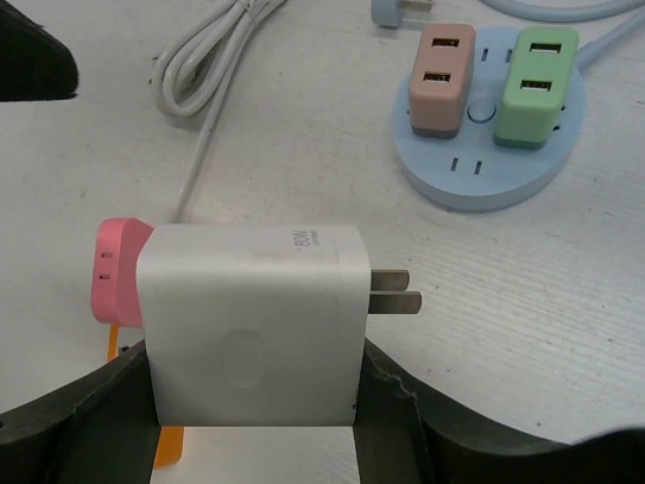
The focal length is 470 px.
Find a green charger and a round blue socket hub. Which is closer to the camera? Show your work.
Green charger: pixel (544, 52), depth ≈ 20.8 cm
Round blue socket hub: pixel (465, 173), depth ≈ 25.7 cm
Compare the depths: 20.8 < 25.7
Answer: green charger
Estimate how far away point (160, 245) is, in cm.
11.6
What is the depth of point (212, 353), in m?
0.118
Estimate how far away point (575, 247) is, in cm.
25.8
